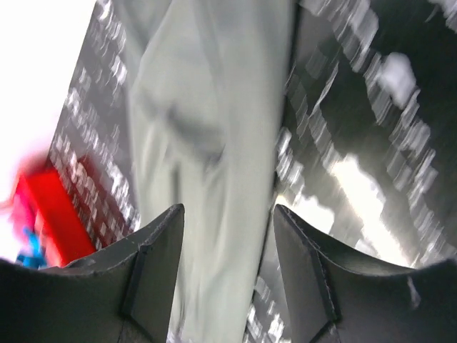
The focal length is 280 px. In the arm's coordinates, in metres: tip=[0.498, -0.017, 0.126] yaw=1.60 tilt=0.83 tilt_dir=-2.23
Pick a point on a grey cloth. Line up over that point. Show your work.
Grey cloth: at (207, 61)
Spot straight below the gripper: (318, 158)
Offset right in the picture ≈ -0.118 m
Offset up in the picture ≈ 0.075 m
Picture right, in the arm's axes = (cos(yaw), sin(yaw)) = (cos(1.60), sin(1.60)) = (-0.029, 1.000)
Picture up, in the arm's axes = (-sin(yaw), cos(yaw)) = (-1.000, -0.029)
Move = offset right · picture right + offset up · picture up = -0.118 · (-0.029, 1.000) + 0.075 · (-1.000, -0.029) = (-0.072, -0.120) m
Target = tip + move = (0.498, -0.017) + (-0.072, -0.120) = (0.426, -0.137) m
Length of the move = √((-0.072)² + (-0.120)²) = 0.140 m
Lined up already (within 0.02 m)? 0.140 ≥ 0.02, so no
